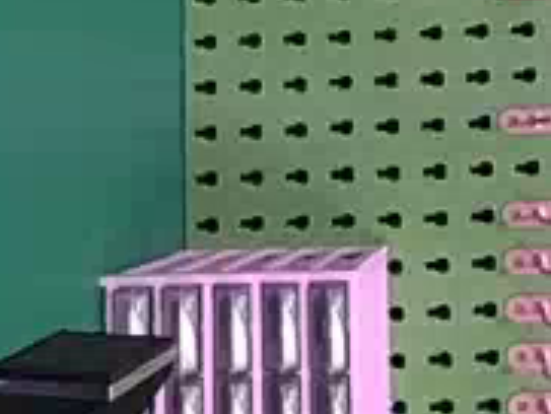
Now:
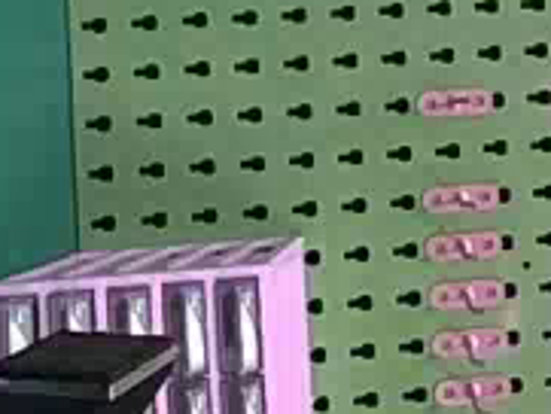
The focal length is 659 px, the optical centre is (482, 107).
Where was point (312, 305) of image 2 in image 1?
[393, 312]
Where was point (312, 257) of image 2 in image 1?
[394, 265]
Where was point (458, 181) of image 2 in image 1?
[536, 197]
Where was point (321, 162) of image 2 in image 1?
[406, 175]
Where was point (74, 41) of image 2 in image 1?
[188, 56]
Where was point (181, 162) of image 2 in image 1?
[277, 171]
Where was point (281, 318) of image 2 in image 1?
[367, 322]
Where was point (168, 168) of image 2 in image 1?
[266, 176]
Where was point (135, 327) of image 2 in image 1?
[235, 323]
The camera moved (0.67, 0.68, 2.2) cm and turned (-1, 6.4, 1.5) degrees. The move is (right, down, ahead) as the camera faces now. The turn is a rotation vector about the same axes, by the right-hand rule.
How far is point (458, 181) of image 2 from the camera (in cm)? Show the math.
In image 1: (536, 197)
Lens distortion: small
With the camera's turn undone = (536, 197) rotated by (1, -6.4, -1.5) degrees = (464, 185)
Disparity in x = 464 - 458 = 6 px, too small to triangulate
Depth by eye ≈ 68.8 cm
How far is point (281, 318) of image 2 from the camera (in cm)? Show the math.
In image 1: (367, 322)
Lens distortion: small
With the camera's turn undone = (367, 322) rotated by (1, -6.4, -1.5) degrees = (296, 319)
Disparity in x = 296 - 281 = 15 px
Pixels from centre = 296 - 482 = -186 px
Depth = (focal length × move right - pixels from centre × move ahead) / disparity = (659 × 0.67 - (-186) × 2.2) / 15 = (441.53 - (-409.2)) / 15 = 850.73 / 15 = 56.7 cm
